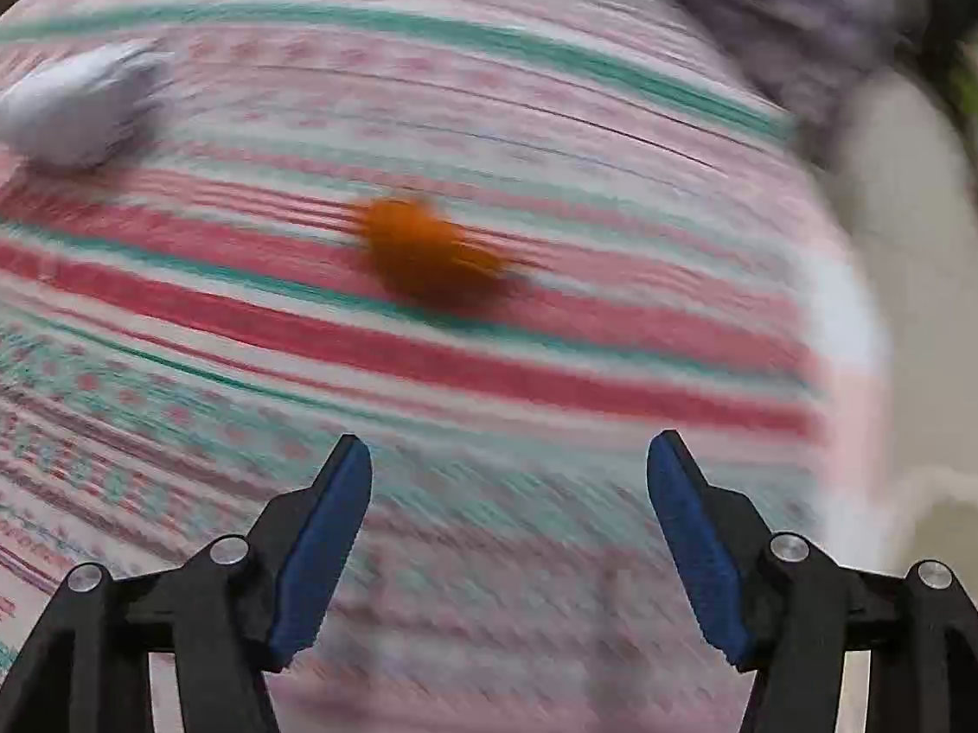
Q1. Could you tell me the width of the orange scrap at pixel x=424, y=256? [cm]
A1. 3.0 cm

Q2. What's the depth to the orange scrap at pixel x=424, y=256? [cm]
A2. 16.3 cm

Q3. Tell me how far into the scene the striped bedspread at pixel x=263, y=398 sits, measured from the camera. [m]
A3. 0.157 m

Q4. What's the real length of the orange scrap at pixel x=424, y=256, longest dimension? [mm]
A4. 51 mm

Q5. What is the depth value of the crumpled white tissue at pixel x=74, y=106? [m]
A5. 0.146 m

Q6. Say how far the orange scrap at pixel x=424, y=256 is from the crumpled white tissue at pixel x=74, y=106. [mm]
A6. 161 mm

